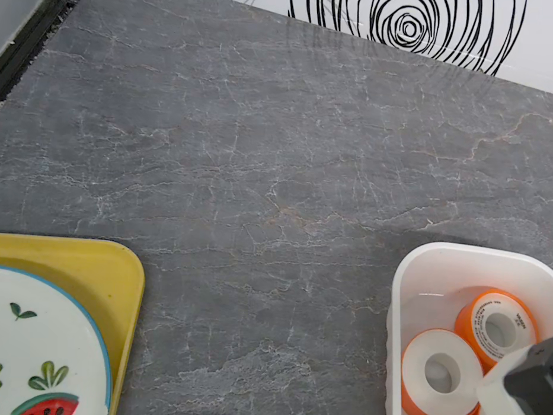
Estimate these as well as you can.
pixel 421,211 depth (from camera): 40 cm
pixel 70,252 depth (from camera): 37 cm
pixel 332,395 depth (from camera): 30 cm
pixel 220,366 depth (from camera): 32 cm
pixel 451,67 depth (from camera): 54 cm
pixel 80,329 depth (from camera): 32 cm
